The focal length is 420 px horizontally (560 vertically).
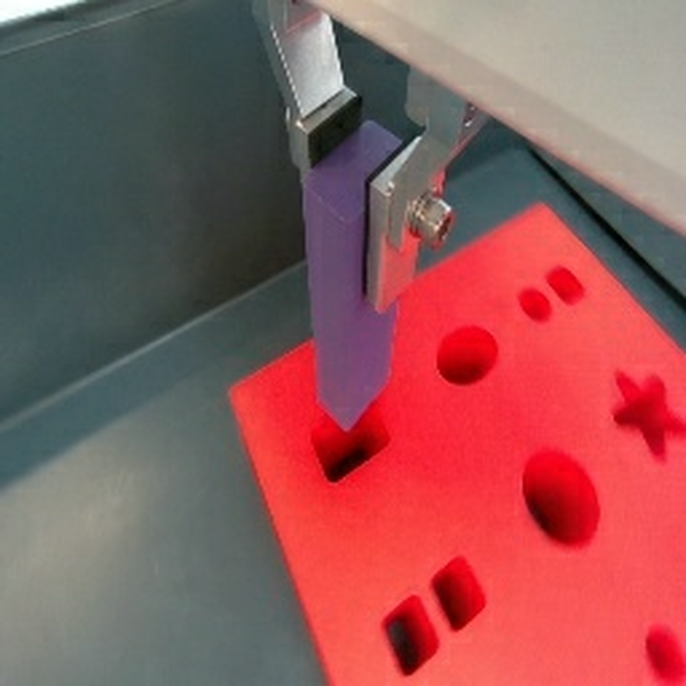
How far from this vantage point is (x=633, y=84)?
5.8cm

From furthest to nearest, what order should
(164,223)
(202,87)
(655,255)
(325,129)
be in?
(655,255) > (164,223) > (202,87) > (325,129)

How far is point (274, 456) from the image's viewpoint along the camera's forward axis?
202mm

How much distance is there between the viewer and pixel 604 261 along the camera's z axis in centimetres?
32.8

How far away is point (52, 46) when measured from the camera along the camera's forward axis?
0.651 ft

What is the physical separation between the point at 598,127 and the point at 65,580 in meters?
0.272

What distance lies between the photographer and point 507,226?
0.273m

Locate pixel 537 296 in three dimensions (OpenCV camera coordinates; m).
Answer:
(0.122, -0.021, 0.251)

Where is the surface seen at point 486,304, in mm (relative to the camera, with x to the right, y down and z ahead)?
(88, -17, 244)

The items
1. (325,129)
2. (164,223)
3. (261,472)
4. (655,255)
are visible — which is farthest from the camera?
(655,255)

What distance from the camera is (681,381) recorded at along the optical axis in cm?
22.3

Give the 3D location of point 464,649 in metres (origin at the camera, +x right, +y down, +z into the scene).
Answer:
(0.052, 0.093, 0.167)

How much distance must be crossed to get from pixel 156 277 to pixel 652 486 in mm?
290

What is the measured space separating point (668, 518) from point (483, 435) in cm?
8.6

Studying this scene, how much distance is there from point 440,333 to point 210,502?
5.93 inches

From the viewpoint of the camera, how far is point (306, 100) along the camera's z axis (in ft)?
0.403

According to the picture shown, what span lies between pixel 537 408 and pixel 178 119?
0.230 m

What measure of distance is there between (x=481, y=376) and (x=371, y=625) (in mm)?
129

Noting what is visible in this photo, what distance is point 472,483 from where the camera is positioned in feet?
0.647

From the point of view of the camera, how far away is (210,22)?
0.740 ft

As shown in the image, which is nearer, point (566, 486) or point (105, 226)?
point (566, 486)

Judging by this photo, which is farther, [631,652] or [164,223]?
[164,223]

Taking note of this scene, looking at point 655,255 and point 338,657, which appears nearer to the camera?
point 338,657
